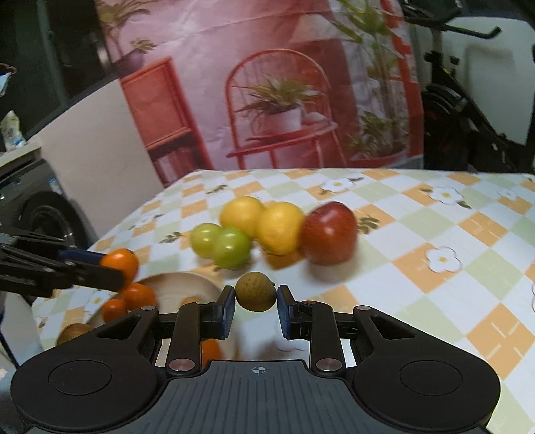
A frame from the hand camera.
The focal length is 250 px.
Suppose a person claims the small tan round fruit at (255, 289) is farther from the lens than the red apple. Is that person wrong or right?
wrong
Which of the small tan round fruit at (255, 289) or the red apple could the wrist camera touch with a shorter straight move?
the small tan round fruit
